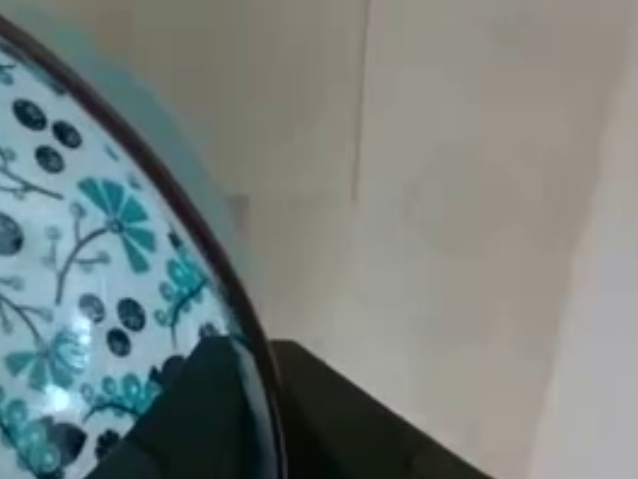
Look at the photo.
Compared with the surface at 431,136, the surface at 595,381 is farther from the lens by 1 inch.
The distance between the lens and the surface at 576,3 is 6 inches.
Measured in 3D, the distance from the surface at 595,381 to the surface at 59,339 is 4 inches.
The camera is separated from the surface at 59,339 by 6 inches.
Seen from the camera, the surface at 90,339 lies at a depth of 6 inches.
The camera depth at the surface at 511,257 is 7 inches.
The segment joining the surface at 588,410 and the surface at 90,339 has a length of 4 inches.
